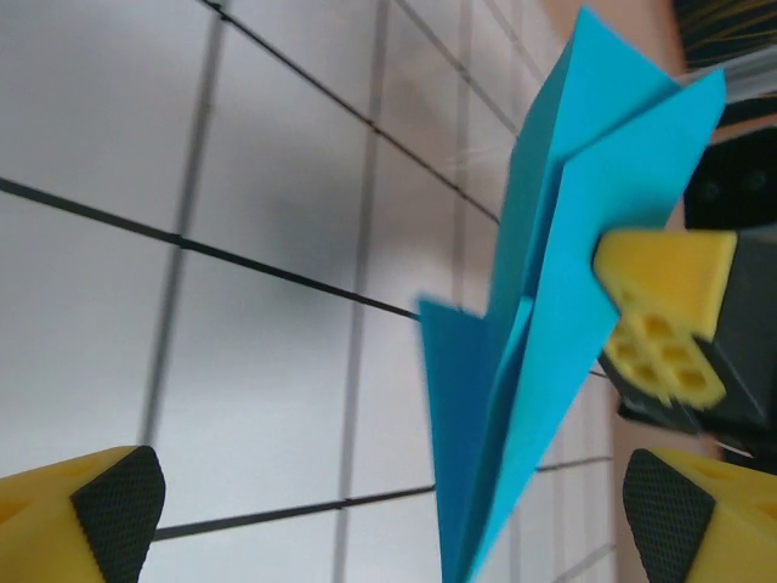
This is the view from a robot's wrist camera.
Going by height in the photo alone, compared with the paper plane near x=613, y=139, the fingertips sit lower.
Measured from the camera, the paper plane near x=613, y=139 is 156 mm away.
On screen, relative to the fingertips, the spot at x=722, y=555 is lower.
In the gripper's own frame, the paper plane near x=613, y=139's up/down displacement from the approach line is 48 mm up.
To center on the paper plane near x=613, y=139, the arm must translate right.
